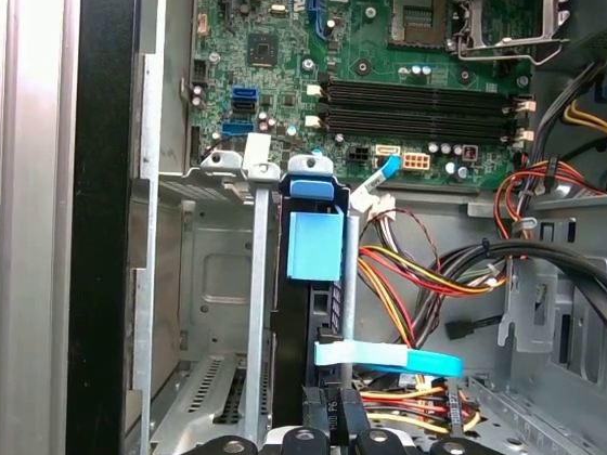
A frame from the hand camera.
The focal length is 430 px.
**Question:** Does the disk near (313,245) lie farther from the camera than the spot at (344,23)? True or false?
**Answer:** false

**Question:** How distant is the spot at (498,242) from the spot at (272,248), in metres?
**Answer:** 0.169 m

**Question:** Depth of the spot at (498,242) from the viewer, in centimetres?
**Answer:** 27.3 cm

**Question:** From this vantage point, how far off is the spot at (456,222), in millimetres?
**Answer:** 328 mm

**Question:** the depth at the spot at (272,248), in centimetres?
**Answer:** 17.4 cm

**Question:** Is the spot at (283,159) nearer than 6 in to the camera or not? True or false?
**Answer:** false

